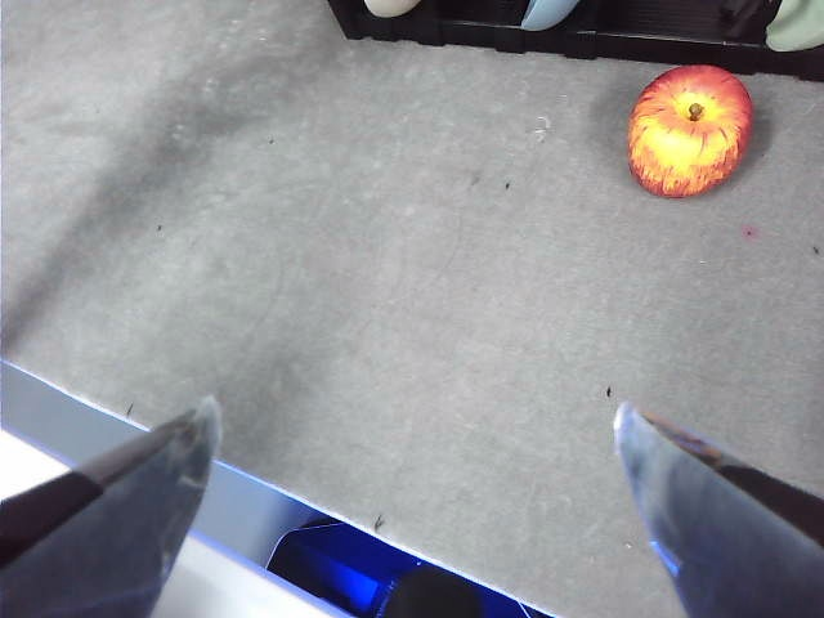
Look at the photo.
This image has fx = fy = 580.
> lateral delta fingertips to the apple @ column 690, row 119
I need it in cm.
15.6 centimeters right.
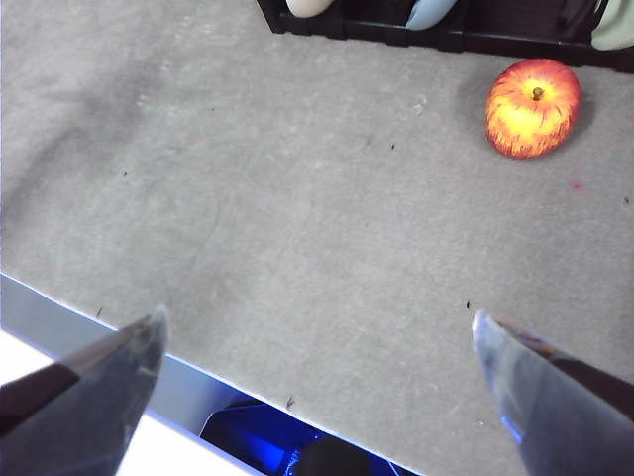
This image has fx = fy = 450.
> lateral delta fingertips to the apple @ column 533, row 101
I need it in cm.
15.7 centimeters right.
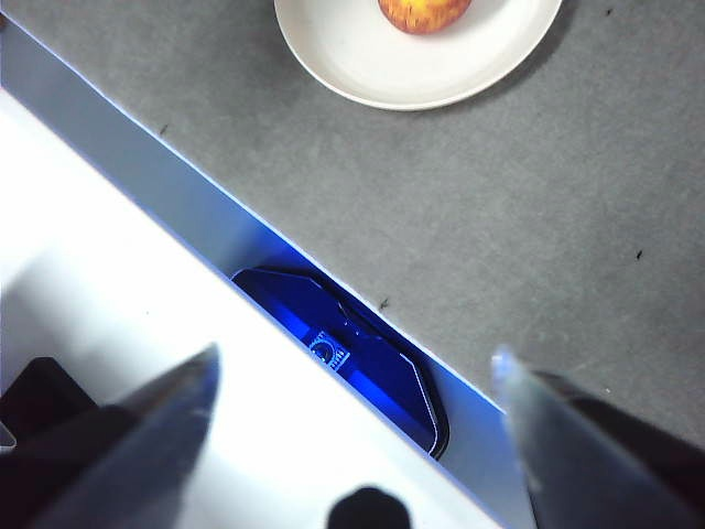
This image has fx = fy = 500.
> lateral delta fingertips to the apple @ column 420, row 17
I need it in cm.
3.8 centimeters right.
